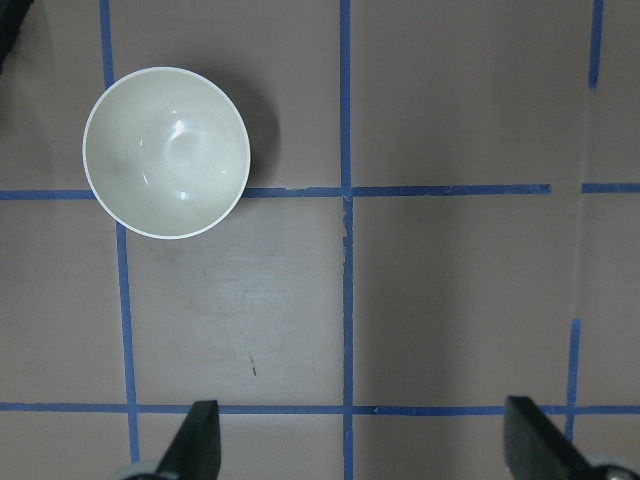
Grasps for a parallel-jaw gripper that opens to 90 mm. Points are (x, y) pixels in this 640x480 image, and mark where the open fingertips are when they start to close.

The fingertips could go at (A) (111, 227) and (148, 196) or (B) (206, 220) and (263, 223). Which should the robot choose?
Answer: A

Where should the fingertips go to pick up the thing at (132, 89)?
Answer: [[203, 143], [265, 125]]

